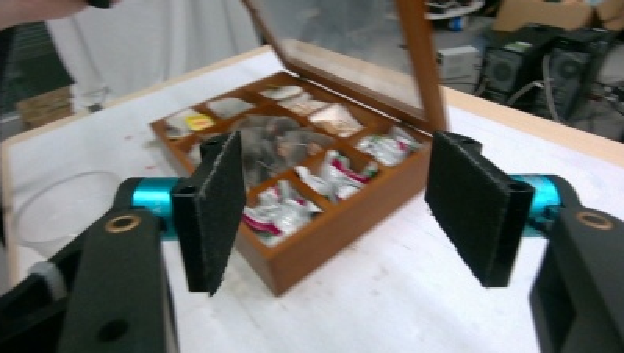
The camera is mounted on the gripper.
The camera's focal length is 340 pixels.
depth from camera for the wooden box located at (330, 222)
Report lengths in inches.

10.1 inches

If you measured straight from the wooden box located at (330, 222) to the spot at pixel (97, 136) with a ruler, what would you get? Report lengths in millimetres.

415 millimetres

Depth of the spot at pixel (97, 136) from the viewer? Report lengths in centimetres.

49.3 centimetres

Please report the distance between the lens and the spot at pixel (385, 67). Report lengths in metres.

0.295 metres

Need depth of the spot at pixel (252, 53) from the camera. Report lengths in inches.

29.0 inches

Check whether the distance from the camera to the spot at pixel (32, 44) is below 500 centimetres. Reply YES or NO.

YES

